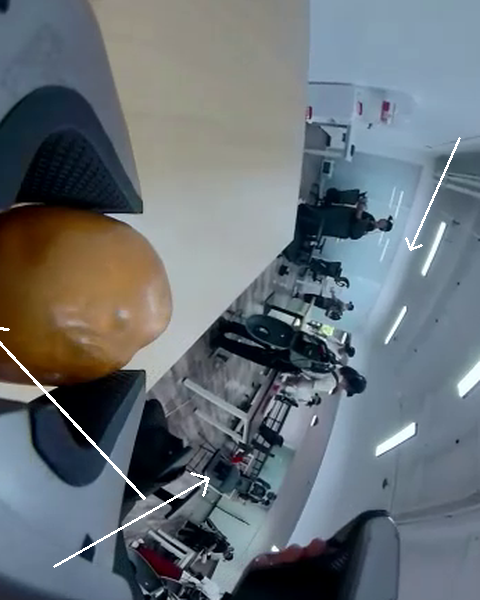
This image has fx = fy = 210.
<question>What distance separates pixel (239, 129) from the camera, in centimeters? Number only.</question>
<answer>32</answer>
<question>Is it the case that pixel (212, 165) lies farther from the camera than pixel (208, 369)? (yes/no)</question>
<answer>No.</answer>
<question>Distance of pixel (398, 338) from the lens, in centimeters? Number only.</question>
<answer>477</answer>
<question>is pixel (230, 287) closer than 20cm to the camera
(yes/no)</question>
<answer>No.</answer>
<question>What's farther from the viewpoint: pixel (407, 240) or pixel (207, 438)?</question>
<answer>pixel (407, 240)</answer>
